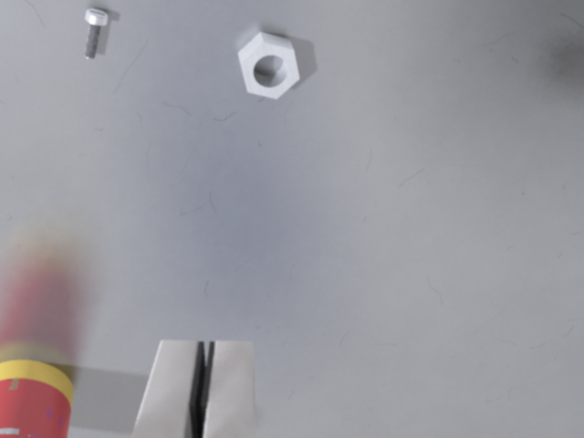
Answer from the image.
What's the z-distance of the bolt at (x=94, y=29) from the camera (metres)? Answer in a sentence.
The estimated depth of the bolt at (x=94, y=29) from the camera is 0.290 metres.
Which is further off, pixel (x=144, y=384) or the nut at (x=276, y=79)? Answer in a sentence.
Depth comparison of pixel (x=144, y=384) and the nut at (x=276, y=79): the farther is pixel (x=144, y=384).
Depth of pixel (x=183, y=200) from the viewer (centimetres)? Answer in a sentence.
Pixel (x=183, y=200) lies at roughly 36.0 centimetres from the camera.
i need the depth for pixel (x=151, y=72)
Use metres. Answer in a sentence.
The depth of pixel (x=151, y=72) is 0.313 metres.
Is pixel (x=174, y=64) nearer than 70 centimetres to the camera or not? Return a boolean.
True
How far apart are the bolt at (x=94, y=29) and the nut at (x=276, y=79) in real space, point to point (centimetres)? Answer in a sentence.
The distance separating the bolt at (x=94, y=29) and the nut at (x=276, y=79) is roughly 8.8 centimetres.
